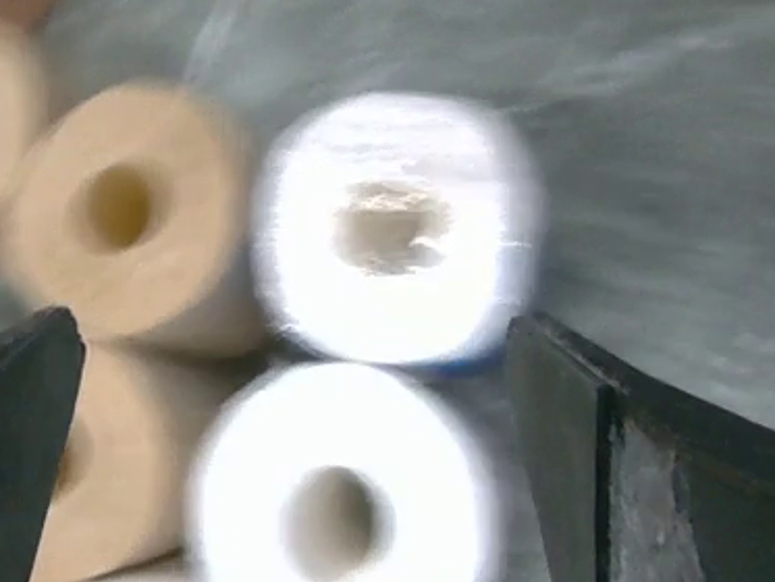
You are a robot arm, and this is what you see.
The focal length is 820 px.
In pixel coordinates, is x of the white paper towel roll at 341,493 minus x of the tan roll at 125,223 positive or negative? positive
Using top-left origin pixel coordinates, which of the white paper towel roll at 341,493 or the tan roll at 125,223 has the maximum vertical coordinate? the white paper towel roll
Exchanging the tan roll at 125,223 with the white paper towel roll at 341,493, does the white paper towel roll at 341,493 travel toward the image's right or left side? left
